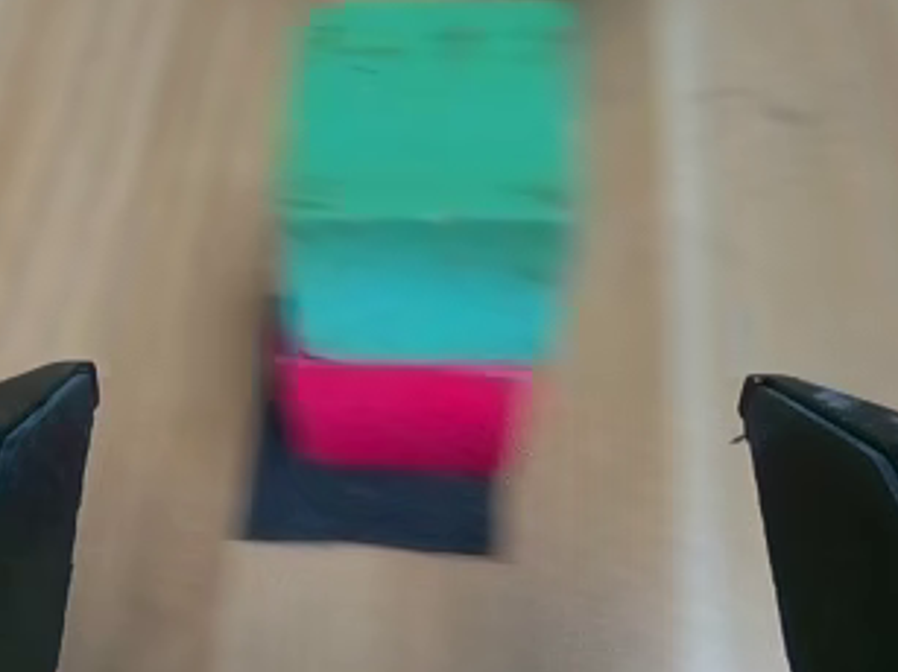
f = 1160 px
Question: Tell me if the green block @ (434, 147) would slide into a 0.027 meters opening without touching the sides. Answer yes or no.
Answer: no

